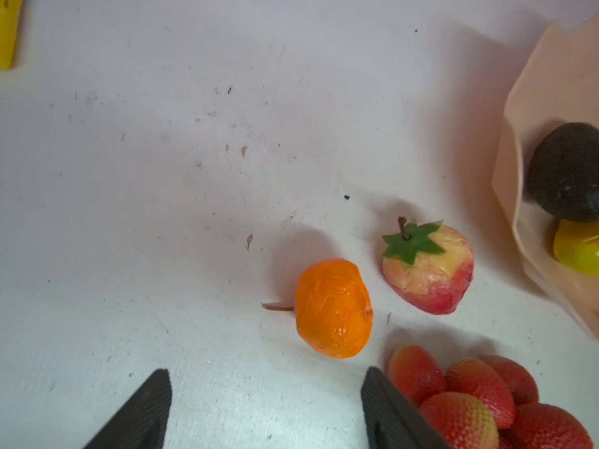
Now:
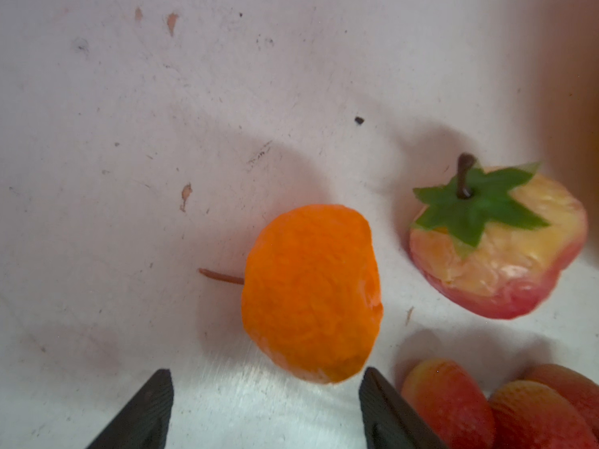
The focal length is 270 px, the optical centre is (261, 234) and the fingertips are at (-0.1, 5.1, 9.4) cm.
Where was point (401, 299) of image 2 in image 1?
[382, 307]
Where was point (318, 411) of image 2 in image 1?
[332, 383]
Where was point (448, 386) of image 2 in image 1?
[413, 356]
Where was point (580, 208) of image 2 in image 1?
[466, 243]
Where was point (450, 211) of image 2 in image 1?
[400, 247]
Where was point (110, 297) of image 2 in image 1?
[206, 301]
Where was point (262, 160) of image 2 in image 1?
[291, 220]
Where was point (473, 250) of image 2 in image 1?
[412, 267]
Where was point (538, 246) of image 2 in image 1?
[443, 263]
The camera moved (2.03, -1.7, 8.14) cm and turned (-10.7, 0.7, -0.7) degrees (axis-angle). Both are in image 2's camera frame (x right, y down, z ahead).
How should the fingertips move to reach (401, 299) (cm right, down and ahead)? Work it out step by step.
Same point in image 1: (382, 307)
Lens distortion: small, but non-square pixels can throw off triangulation
Estimated depth ≈ 13.6 cm
Right of the camera ≈ 7.0 cm
Down from the camera ≈ 3.1 cm
Offset = (right, down, depth) - fingertips = (7.0, 3.1, 13.6) - (-0.1, 5.1, 9.4) = (7.1, -2.0, 4.2) cm
Would the fingertips close on that exact spot? no
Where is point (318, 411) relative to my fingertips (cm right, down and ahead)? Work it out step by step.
Same point in image 1: (332, 383)
Lens distortion: small
Corrected for the turn = (332, 383) rotated by (10.7, -0.7, 0.7) degrees = (322, 323)
Parallax in y = 323 - 411 = -88 px
Pixels from centre = 323 - 234 = 89 px
Depth = (focal length × move down - pixels from centre × move ahead) / parallax = (270 × (-1.7) - 89 × 8.14) / (-88) = (-459 - 724.46) / (-88) = -1183.46 / (-88) = 13.4 cm
Right of the camera ≈ 2.8 cm
Down from the camera ≈ 8.3 cm
Offset = (right, down, depth) - fingertips = (2.8, 8.3, 13.4) - (-0.1, 5.1, 9.4) = (2.9, 3.2, 4.0) cm
Would the fingertips close on that exact spot? no
